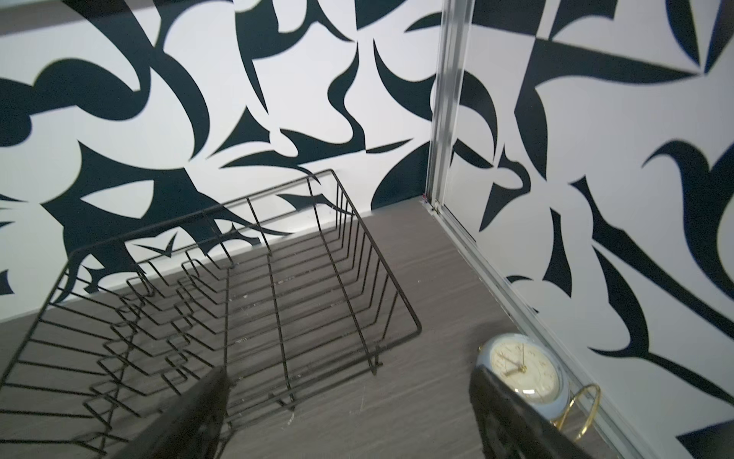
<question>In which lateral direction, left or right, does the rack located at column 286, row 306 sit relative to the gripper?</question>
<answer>left</answer>
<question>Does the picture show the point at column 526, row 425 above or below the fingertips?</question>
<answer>The point at column 526, row 425 appears below the fingertips in the picture.</answer>
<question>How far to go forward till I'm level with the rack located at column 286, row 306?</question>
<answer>0.273 metres from the fingertips.</answer>
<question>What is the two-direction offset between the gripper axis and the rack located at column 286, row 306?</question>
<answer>It's 0.103 metres left and 0.213 metres down.</answer>
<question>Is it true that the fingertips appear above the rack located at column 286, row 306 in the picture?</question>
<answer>No.</answer>
